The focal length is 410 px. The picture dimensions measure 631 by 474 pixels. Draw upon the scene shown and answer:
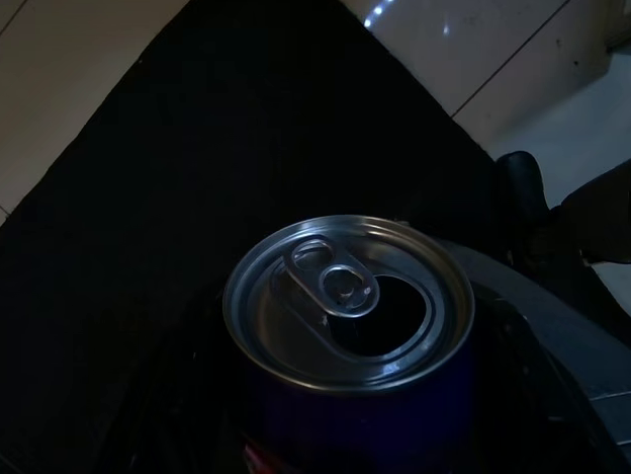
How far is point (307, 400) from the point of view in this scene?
6.8 cm

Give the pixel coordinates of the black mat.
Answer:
(192, 199)

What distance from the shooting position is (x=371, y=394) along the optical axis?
0.067 metres

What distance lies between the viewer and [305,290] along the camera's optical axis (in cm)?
8.0

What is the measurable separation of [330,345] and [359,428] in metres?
0.015

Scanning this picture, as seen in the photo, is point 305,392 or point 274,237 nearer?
point 305,392

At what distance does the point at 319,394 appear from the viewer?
0.219 feet

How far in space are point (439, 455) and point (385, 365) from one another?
0.021 m

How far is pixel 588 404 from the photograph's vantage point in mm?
65

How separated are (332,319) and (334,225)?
0.026 m

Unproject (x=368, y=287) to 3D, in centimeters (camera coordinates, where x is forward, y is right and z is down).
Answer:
(8.1, 1.1, 1.0)

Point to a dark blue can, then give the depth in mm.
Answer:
(348,311), 77 mm

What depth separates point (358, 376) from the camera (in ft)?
0.226

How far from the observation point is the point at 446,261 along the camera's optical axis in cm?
8.6

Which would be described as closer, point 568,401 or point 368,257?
point 568,401

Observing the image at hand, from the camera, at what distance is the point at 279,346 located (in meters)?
0.074

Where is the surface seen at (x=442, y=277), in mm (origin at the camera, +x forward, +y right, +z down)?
(85, 27, 8)
